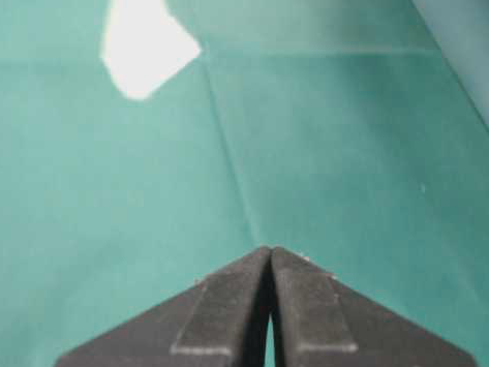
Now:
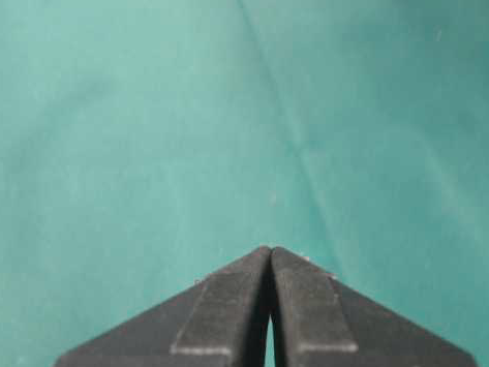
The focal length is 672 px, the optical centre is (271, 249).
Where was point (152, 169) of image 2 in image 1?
hidden
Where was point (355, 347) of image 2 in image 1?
on the gripper
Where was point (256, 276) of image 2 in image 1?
on the gripper
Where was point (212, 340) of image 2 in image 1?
on the gripper
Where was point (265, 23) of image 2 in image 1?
[241, 180]
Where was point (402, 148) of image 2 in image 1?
hidden
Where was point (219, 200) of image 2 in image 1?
out of view
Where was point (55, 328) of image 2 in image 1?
out of view
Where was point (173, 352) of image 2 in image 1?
on the gripper
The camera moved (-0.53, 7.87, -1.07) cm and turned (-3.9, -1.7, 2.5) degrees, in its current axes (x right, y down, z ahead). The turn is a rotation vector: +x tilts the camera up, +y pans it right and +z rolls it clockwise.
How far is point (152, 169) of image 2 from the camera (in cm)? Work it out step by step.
Match in image 1: hidden, so can't triangulate
Depth by eye ≈ 37.1 cm
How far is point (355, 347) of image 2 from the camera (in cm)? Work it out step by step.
Match in image 1: it moves with the camera, so can't triangulate
Depth by eye ≈ 8.5 cm
